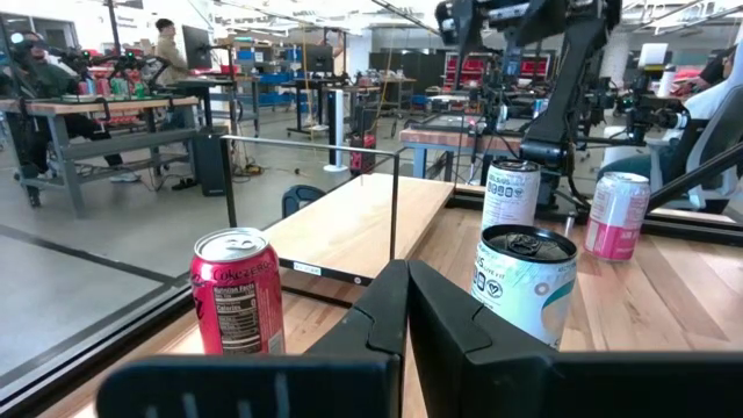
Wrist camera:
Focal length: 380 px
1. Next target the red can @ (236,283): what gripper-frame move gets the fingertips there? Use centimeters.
left: 10.8, then down: 8.2, then forward: 13.4
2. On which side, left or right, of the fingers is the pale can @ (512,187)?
right
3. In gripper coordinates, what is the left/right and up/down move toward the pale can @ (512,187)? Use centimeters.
right: 14.0, then down: 5.9
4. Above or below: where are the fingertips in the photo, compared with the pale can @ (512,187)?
below
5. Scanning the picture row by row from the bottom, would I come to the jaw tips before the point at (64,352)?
no
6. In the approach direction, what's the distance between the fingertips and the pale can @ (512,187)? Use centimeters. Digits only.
30.0
